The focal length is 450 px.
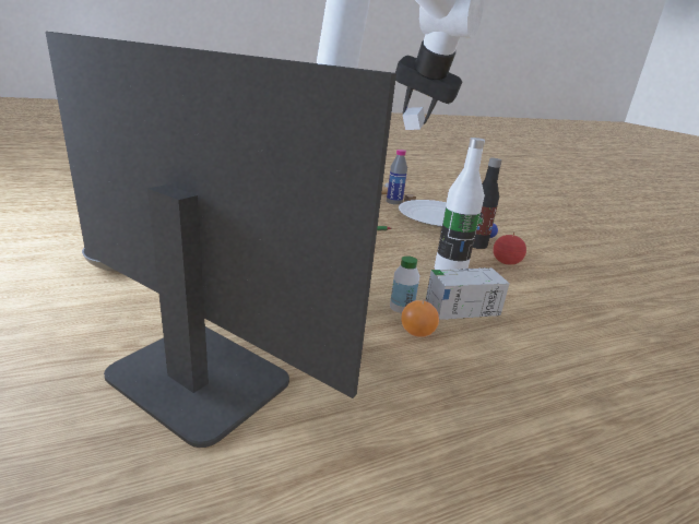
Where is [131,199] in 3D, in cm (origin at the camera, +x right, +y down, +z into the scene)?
(-28.5, -8.2, 58.2)

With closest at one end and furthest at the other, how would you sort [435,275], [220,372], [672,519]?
[672,519]
[220,372]
[435,275]

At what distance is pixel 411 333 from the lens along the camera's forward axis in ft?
2.52

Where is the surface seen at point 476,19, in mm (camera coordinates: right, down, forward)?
(244, -466, 854)

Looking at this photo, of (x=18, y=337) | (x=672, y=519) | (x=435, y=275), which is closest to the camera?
(x=672, y=519)

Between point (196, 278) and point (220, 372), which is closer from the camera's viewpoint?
point (196, 278)

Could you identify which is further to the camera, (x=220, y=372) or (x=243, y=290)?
(x=220, y=372)

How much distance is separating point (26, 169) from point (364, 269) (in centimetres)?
152.3

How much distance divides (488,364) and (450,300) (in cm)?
14.2

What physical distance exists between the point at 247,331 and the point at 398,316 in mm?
375

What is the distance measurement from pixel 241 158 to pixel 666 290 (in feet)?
3.46

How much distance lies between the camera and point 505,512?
1.608ft

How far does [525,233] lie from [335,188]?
107.5cm

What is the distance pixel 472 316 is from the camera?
85.6 cm

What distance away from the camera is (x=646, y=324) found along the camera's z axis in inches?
35.16

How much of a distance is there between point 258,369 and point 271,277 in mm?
229

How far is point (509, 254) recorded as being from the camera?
1.06 metres

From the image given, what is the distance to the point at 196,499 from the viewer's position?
0.47 m

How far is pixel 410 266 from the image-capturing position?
0.82 metres

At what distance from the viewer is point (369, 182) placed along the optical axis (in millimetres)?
372

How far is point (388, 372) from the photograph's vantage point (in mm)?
687

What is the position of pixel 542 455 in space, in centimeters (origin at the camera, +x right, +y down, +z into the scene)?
(24.5, 24.6, 56.7)

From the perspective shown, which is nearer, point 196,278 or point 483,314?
point 196,278
